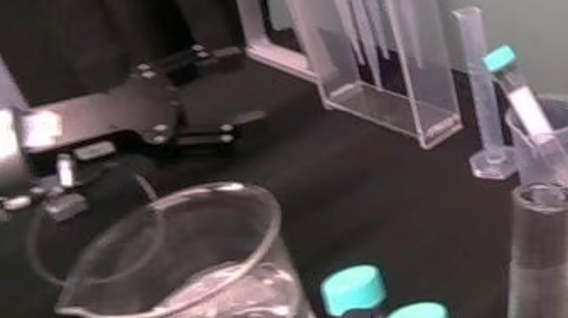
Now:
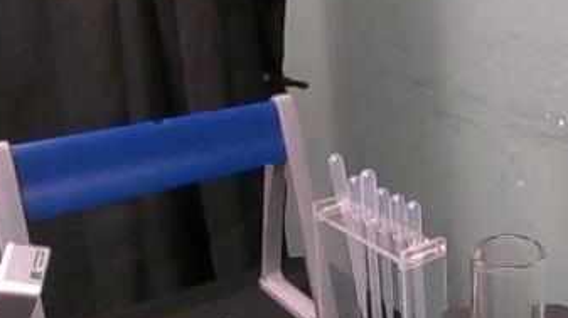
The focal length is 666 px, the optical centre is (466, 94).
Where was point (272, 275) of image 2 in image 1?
[257, 40]
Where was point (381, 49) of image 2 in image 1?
out of view
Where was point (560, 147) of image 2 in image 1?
out of view
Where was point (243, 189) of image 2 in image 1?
out of view
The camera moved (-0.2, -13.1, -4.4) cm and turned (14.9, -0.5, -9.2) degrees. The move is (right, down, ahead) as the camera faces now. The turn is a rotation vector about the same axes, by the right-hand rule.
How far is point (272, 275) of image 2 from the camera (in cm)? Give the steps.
Match in image 1: (257, 40)
Lens distortion: small
Without the rotation = (257, 40) rotated by (-14.9, 0.5, 9.2) degrees = (259, 181)
Shift in y = 181 - 275 = -94 px
Pixels from centre = 181 - 94 = 87 px
Depth = (focal length * move down - pixels from centre * move ahead) / shift = (666 * (-13.1) - 87 * (-4.4)) / (-94) = (-8724.6 - (-382.8)) / (-94) = -8341.8 / (-94) = 88.7 cm
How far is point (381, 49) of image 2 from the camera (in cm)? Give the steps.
Match in image 1: out of view, so can't triangulate
Depth ~ 129.4 cm
